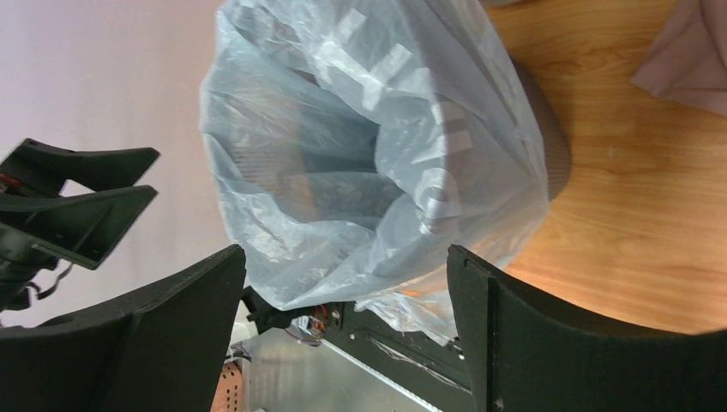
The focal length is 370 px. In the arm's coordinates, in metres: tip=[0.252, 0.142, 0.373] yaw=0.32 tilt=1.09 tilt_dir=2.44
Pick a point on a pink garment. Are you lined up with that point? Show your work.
Pink garment: pixel (680, 75)
Spot straight below the gripper: (430, 240)
Gap right in the image: about 0.079 m
Gap up in the image: about 0.134 m
Image right, in the arm's axes = (cos(yaw), sin(yaw)) = (cos(0.32), sin(0.32)) = (0.949, 0.315)
Image up, in the arm's axes = (-sin(yaw), cos(yaw)) = (-0.315, 0.949)
Move = gap right * image right + gap up * image up = 0.079 * (0.949, 0.315) + 0.134 * (-0.315, 0.949) = (0.033, 0.152) m
Goal = tip + move = (0.252, 0.142) + (0.033, 0.152) = (0.285, 0.294) m
Length of the move = sqrt(0.033^2 + 0.152^2) = 0.156 m
Lined up (within 0.02 m)? 0.156 >= 0.02, so no
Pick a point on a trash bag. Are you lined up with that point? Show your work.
Trash bag: pixel (306, 99)
Spot straight below the gripper: (430, 240)
Gap right in the image: about -0.173 m
Gap up in the image: about 0.115 m
Image right, in the arm's axes = (cos(yaw), sin(yaw)) = (cos(0.32), sin(0.32)) = (0.949, 0.315)
Image up, in the arm's axes = (-sin(yaw), cos(yaw)) = (-0.315, 0.949)
Move = gap right * image right + gap up * image up = -0.173 * (0.949, 0.315) + 0.115 * (-0.315, 0.949) = (-0.200, 0.055) m
Goal = tip + move = (0.252, 0.142) + (-0.200, 0.055) = (0.052, 0.197) m
Length of the move = sqrt((-0.200)^2 + 0.055^2) = 0.207 m
Lined up (within 0.02 m)? 0.207 >= 0.02, so no
